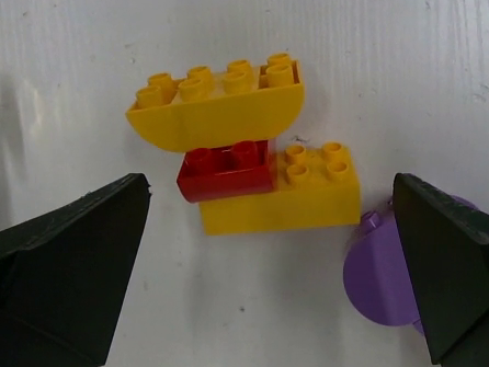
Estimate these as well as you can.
Q1. vertically in the picture, does the red brick seen at [224, 171] go down or up to reach the yellow curved brick seen at [217, 103]?
A1. up

Q2. Does the red brick seen at [224, 171] have a width above 2 inches? Yes or no?
A2. no

